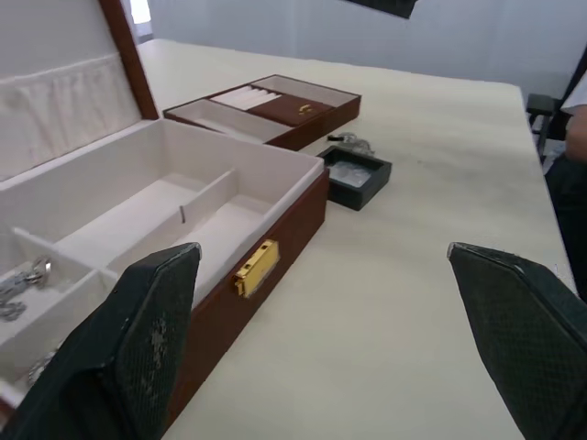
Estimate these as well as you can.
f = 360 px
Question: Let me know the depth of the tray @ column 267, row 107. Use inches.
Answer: Roughly 17.4 in from the viewpoint.

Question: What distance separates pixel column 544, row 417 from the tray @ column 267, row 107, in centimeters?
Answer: About 42.2 cm apart.

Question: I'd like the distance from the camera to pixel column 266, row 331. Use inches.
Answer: Estimated at 8.6 in.

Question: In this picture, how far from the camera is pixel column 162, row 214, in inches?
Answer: 11.9 in, roughly.

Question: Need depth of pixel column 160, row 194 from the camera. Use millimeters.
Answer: 323 mm from the camera.

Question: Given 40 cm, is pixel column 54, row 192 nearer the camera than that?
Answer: yes

